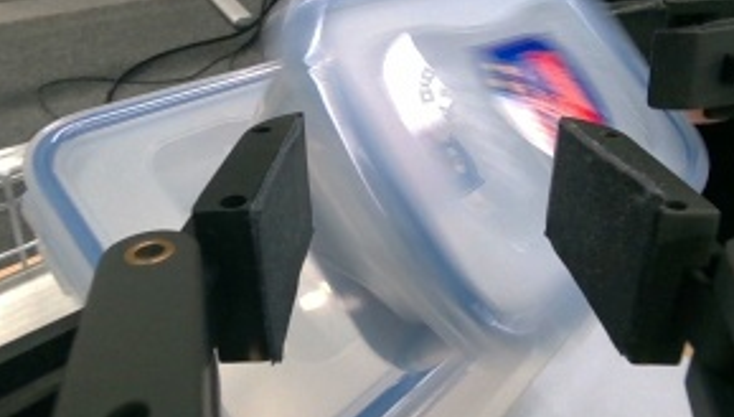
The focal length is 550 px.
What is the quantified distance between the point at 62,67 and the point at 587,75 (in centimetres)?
144.5

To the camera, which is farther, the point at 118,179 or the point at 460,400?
the point at 460,400

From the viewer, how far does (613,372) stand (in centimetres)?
50.6

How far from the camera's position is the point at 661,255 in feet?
0.253

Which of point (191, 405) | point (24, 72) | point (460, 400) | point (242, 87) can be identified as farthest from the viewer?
point (24, 72)

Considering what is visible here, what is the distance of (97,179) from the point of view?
0.506 ft

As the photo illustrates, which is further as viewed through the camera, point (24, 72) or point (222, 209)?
point (24, 72)

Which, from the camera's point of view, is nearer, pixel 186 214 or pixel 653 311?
pixel 653 311

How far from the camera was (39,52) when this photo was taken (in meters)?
1.348

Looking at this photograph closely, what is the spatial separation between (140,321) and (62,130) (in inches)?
4.70

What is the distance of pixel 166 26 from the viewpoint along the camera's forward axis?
1.538 metres

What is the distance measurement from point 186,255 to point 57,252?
8.8 centimetres

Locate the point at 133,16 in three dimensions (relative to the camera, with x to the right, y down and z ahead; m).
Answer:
(-0.651, -0.537, 1.525)

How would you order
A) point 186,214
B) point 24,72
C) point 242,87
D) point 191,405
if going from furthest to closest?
point 24,72 → point 242,87 → point 186,214 → point 191,405

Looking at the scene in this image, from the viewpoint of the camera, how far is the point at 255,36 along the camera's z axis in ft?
5.382

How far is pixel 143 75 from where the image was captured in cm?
140.2

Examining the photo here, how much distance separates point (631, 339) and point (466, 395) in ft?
1.211

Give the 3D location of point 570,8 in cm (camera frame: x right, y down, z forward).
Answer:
(7.4, -7.2, 19.2)

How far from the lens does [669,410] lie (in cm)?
49.7

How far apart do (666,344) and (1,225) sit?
4.370 ft

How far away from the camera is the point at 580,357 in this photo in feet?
1.655

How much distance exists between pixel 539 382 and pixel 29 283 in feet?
1.319

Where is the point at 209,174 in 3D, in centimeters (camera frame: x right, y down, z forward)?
(-4.7, -1.0, 16.6)
